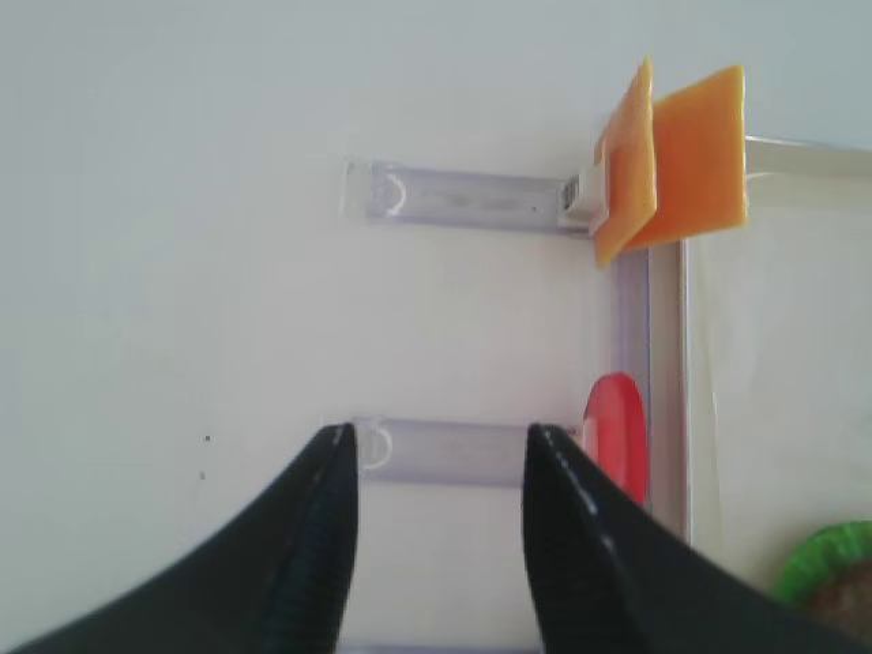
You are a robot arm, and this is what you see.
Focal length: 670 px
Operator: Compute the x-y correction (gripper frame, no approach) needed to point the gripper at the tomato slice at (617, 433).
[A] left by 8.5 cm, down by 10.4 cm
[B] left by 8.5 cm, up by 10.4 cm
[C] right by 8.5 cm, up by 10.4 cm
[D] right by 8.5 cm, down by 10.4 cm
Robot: D
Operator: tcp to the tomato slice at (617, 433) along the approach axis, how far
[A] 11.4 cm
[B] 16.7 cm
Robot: B
